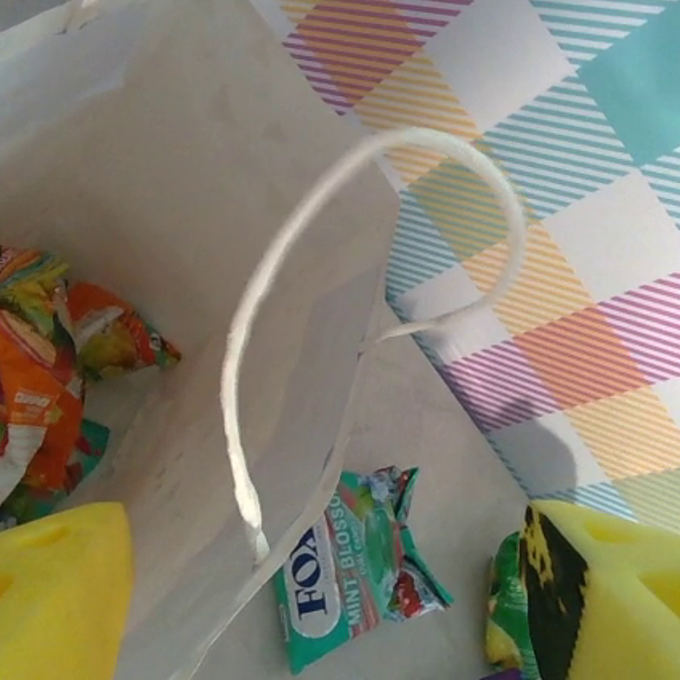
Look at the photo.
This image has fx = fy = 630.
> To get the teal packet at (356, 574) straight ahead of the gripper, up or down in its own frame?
down
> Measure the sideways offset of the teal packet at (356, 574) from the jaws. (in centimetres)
right 2.6 centimetres
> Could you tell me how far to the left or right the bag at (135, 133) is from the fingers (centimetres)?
left 8.2 centimetres
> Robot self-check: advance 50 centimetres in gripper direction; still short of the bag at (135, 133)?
no
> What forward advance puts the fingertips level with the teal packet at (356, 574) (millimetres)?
approximately 236 millimetres
